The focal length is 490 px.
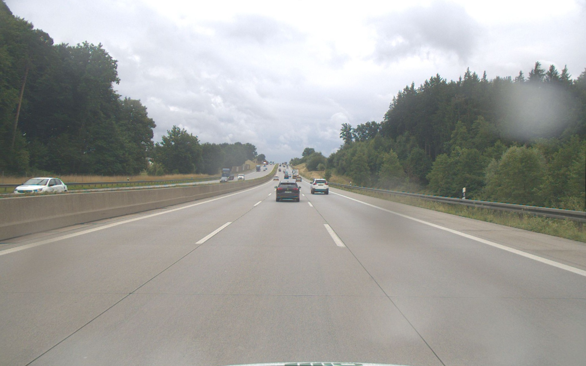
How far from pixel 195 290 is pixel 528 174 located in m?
52.5

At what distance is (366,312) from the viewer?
5.86 metres

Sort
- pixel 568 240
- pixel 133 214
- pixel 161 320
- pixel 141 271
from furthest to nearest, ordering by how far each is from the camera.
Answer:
pixel 133 214 > pixel 568 240 > pixel 141 271 > pixel 161 320

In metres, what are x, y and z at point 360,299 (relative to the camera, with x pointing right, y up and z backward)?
(0.83, -1.51, -6.56)

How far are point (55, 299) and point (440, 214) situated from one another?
2041 cm

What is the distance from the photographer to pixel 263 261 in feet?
31.0

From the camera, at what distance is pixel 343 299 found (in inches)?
256

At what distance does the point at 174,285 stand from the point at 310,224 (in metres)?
10.5

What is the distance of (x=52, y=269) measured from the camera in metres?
8.35

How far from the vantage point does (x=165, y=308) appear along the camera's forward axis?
5.95 metres

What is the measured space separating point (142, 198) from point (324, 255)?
15530 mm

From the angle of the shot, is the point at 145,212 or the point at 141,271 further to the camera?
the point at 145,212

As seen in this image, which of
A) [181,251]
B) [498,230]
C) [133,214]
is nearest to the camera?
[181,251]

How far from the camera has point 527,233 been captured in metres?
15.5

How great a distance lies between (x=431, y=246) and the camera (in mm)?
11975

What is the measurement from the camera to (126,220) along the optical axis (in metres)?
17.8

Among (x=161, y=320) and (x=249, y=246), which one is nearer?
(x=161, y=320)

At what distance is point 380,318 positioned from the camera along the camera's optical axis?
18.1 ft

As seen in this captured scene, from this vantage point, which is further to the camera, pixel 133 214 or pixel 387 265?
pixel 133 214

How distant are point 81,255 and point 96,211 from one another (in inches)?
347

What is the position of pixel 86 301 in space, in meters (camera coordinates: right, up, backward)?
(-2.64, -1.45, -6.17)

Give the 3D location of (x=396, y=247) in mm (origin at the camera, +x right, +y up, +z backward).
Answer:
(2315, -1514, -11534)

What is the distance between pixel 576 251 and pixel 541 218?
5.13 metres
